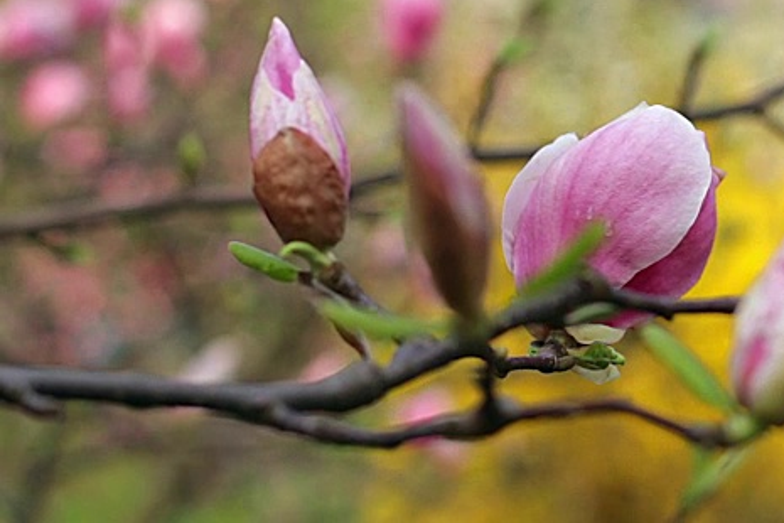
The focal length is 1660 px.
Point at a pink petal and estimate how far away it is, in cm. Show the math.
Position in the image: (619, 194)
Edge pixels: (513, 264), (703, 140)
Apparent size = sqrt((703 - 513)^2 + (264 - 140)^2) = 227 px
Real size: about 5.9 cm
Depth = focal length * real size / apparent size = 1660 * 5.9 / 227 = 43.1 cm
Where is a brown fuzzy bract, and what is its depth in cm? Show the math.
Position in the image: (300, 189)
Edge pixels: (273, 137), (329, 247)
Apparent size = sqrt((329 - 273)^2 + (247 - 137)^2) = 123 px
Real size: about 3.3 cm
Depth = focal length * real size / apparent size = 1660 * 3.3 / 123 = 44.5 cm
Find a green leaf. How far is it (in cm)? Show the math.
Position in the image: (378, 323)
Edge pixels: (319, 311), (442, 331)
Apparent size = sqrt((442 - 319)^2 + (331 - 311)^2) = 125 px
Real size: about 2.9 cm
Depth = focal length * real size / apparent size = 1660 * 2.9 / 125 = 38.5 cm
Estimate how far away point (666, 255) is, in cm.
44.0
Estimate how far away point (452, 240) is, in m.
0.378
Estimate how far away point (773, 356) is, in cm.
40.1
